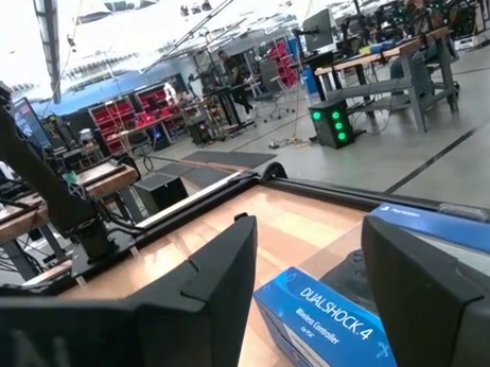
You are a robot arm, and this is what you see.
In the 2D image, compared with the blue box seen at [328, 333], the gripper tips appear higher.
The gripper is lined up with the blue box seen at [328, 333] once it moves 26 millimetres to the right and 134 millimetres down.
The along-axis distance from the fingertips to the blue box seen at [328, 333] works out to 92 millimetres.
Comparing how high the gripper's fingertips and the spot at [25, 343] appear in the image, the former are higher.
